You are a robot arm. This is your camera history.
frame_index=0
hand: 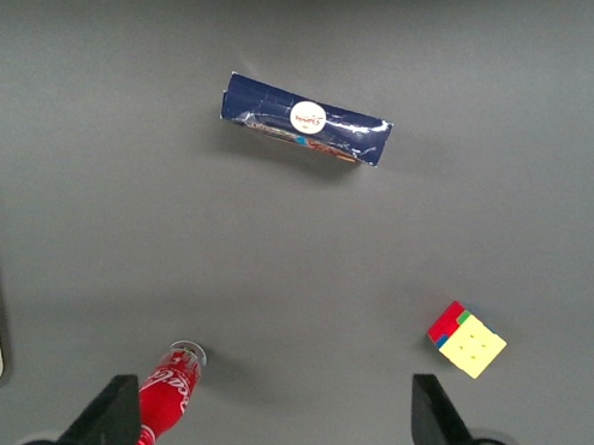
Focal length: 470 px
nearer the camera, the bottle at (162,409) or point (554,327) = bottle at (162,409)
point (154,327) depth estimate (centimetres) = 58
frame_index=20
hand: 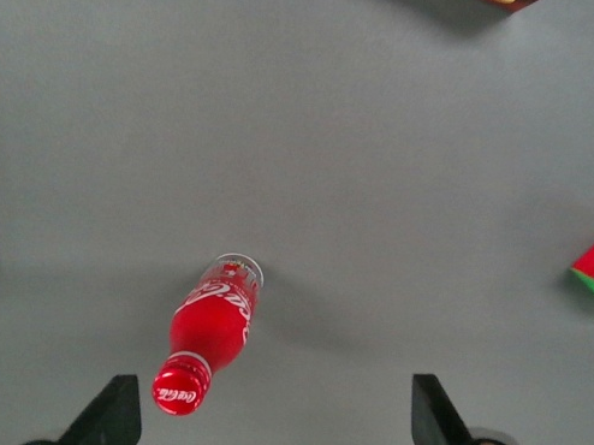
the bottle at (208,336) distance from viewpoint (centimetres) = 29
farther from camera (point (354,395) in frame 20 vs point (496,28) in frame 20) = point (354,395) in frame 20
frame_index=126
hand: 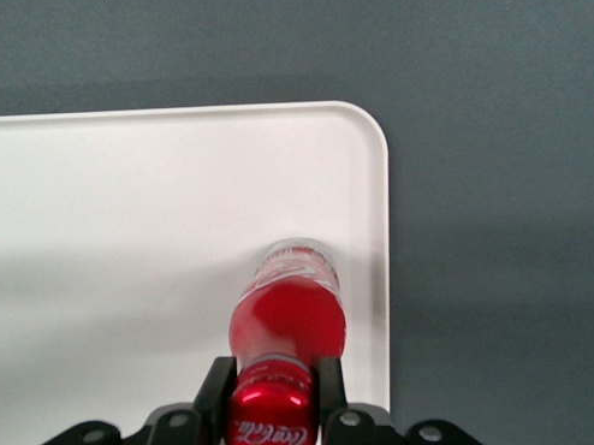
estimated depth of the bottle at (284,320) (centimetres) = 19
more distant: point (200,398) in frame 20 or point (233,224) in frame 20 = point (233,224) in frame 20
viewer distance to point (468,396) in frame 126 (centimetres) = 34
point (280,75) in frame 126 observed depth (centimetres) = 30
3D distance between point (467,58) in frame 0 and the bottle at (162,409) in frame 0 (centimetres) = 51
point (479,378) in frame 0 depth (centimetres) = 59
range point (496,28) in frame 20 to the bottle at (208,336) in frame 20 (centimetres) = 33
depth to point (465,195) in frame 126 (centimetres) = 31
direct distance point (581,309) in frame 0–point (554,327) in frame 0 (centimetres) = 4
